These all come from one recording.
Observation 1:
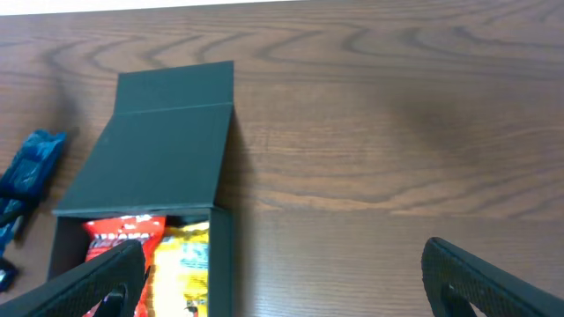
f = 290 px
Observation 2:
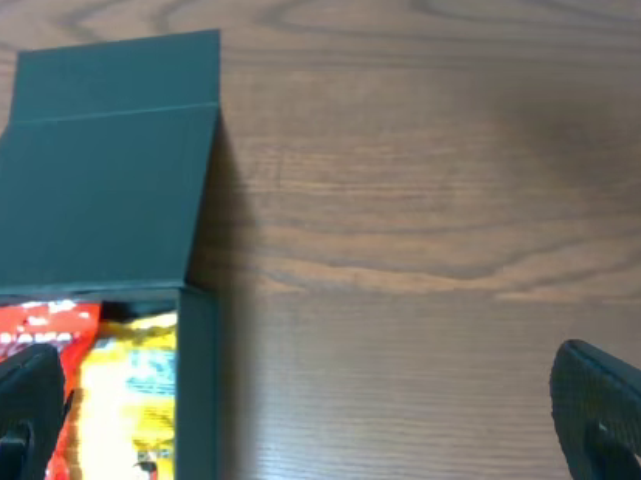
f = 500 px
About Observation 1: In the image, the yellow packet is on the left.
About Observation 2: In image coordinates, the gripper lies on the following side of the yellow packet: right.
